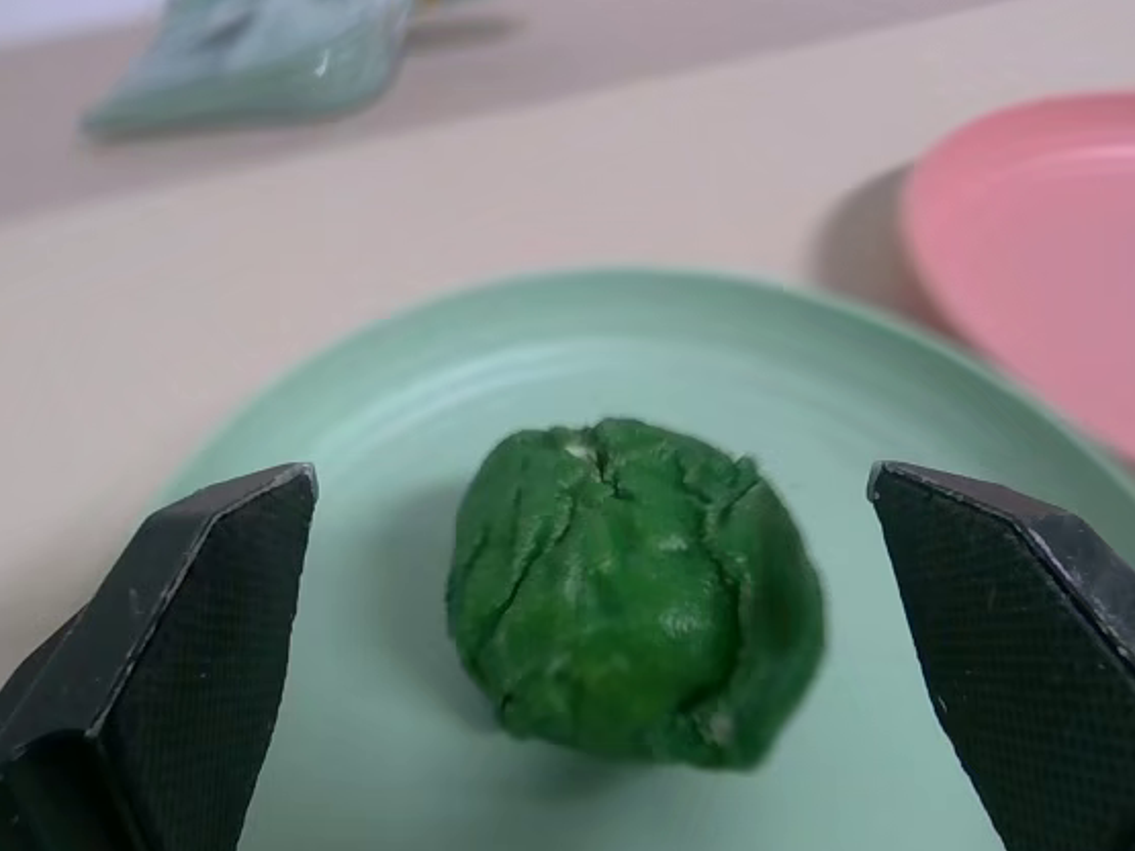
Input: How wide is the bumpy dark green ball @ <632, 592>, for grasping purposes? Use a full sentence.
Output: For the bumpy dark green ball @ <632, 592>, the width is 5.9 centimeters.
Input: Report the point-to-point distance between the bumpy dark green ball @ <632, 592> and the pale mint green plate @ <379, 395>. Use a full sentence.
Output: A string stretched from the bumpy dark green ball @ <632, 592> to the pale mint green plate @ <379, 395> would measure 10.0 centimeters.
